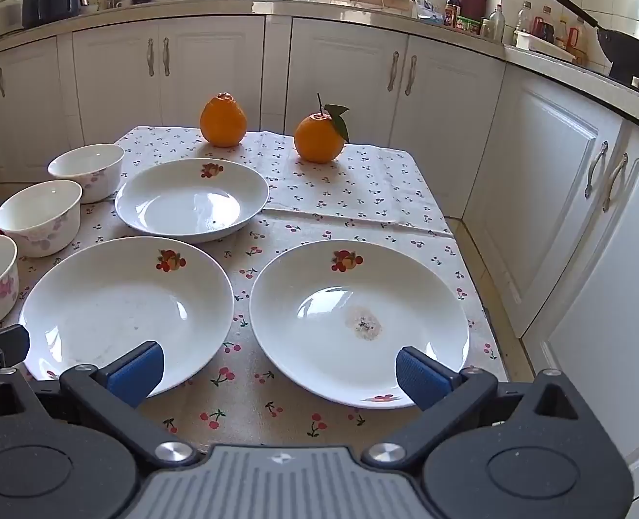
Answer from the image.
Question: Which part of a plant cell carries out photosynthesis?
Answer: The chloroplast

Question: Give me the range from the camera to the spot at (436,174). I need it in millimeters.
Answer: 1299 mm

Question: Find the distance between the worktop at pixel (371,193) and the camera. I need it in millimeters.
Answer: 514 mm

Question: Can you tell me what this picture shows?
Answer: A two-fingered gripper faces a table in a kitchen, with white plates, bowls and two oranges on a cherry-patterned tablecloth and pale cabinets behind.

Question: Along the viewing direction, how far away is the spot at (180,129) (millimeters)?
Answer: 631 mm

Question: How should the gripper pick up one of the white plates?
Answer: Grip it gently by the rim and keep it level, since it looks breakable and could slip or chip.

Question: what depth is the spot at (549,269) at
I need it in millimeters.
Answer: 814 mm

